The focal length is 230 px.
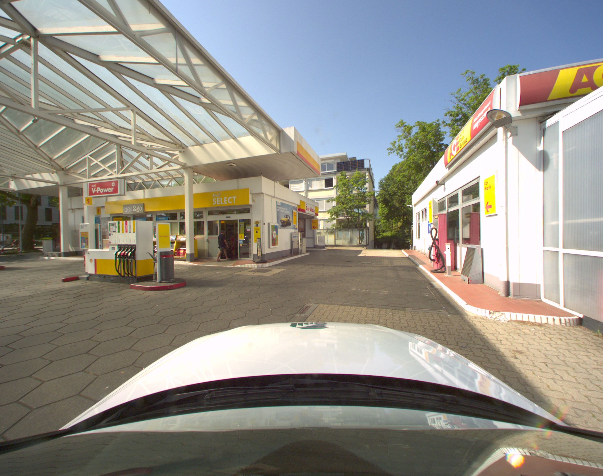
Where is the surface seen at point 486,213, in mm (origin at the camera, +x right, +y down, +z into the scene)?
(4438, -574, 5552)

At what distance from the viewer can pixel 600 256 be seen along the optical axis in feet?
10.5

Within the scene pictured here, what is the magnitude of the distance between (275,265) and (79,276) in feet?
23.0

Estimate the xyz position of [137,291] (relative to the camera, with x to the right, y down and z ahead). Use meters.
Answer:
(-4.60, 1.47, 6.17)

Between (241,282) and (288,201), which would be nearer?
(241,282)

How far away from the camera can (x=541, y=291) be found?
173 inches

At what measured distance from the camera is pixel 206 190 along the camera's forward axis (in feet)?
40.4

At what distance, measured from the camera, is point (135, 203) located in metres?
13.9

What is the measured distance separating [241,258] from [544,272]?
432 inches

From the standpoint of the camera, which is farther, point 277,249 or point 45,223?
point 45,223

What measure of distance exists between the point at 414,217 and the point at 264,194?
12432mm

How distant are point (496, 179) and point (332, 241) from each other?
79.4ft

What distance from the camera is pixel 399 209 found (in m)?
35.4

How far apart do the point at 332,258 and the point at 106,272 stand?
10419mm

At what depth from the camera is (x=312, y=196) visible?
29.7 meters

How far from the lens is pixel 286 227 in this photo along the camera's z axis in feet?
47.6

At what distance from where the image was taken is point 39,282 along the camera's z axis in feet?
24.1

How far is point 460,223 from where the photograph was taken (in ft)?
24.6

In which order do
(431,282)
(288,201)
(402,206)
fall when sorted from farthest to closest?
(402,206) → (288,201) → (431,282)

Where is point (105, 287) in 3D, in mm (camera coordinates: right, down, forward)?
(-5761, 1453, 6475)

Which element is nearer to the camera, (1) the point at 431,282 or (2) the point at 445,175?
(1) the point at 431,282

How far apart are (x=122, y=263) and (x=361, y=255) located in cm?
1292

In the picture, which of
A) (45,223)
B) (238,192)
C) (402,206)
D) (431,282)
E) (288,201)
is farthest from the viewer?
(45,223)
